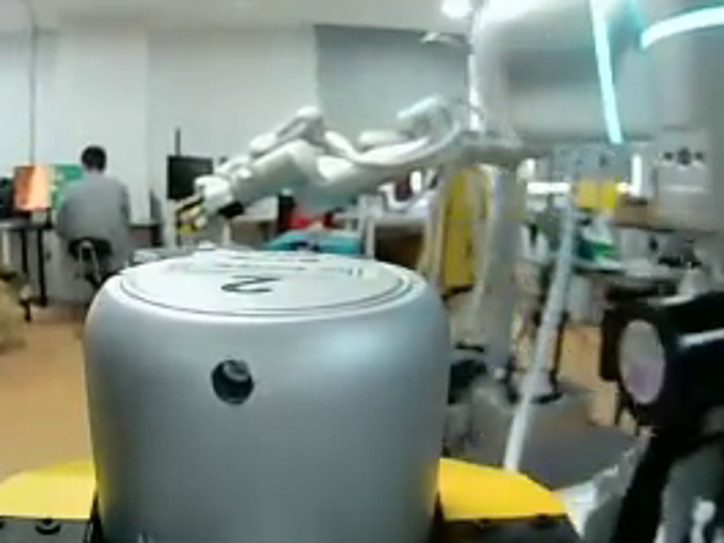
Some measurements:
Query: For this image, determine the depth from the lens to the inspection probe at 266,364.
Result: I'd say 6.4 centimetres.
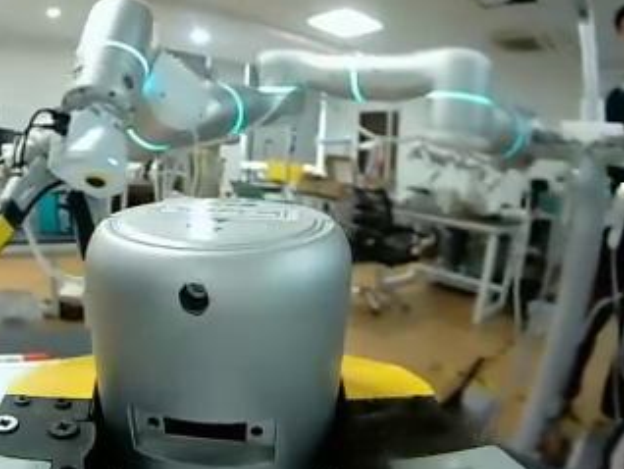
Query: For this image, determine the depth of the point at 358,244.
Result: I'd say 341.5 centimetres.
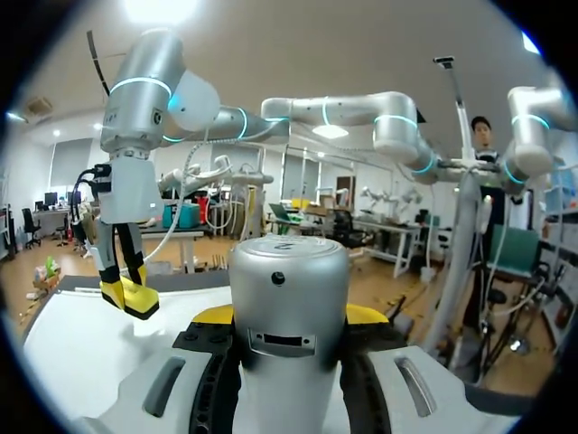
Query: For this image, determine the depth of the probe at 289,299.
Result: I'd say 6.3 centimetres.
